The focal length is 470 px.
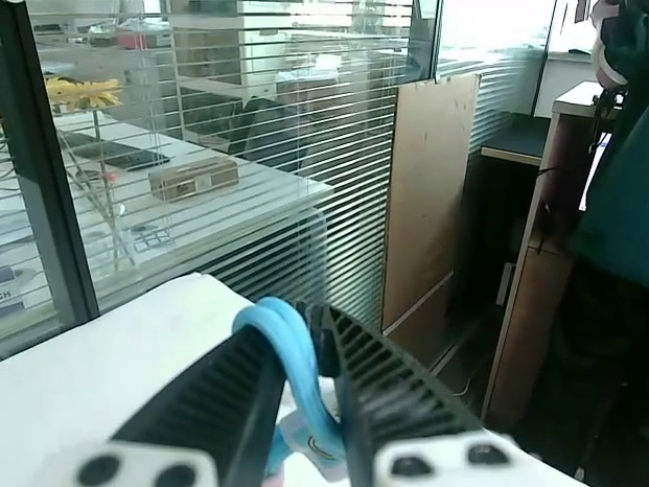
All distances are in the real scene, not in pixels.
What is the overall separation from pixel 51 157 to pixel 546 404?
3.717 ft

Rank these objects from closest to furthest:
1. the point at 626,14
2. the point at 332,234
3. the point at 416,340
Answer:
the point at 626,14
the point at 332,234
the point at 416,340

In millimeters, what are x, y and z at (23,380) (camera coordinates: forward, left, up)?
(593, 372, -170)

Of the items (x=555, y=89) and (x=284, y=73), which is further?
(x=555, y=89)

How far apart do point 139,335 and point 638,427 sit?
988mm

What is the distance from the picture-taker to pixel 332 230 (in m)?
1.17

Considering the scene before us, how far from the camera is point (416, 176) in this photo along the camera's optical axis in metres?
1.38

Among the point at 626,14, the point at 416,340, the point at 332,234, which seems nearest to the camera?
the point at 626,14

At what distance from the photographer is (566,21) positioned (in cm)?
199.7

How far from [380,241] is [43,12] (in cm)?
95.4

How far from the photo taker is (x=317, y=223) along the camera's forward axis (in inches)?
43.69

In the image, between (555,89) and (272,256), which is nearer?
(272,256)

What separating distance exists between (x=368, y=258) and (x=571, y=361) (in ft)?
1.82

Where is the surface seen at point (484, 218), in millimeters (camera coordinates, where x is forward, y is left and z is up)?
(1934, -662, 102)

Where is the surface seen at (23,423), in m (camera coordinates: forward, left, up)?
(0.532, 0.335, -0.201)

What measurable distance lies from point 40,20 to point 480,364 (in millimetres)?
1685

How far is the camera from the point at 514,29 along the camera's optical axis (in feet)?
5.51

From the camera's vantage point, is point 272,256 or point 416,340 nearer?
point 272,256

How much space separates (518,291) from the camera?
1.30 meters

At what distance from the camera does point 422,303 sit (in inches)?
65.07

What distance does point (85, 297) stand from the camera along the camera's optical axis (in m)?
0.71

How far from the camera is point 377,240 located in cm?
133.9

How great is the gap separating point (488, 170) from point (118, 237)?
1465 millimetres
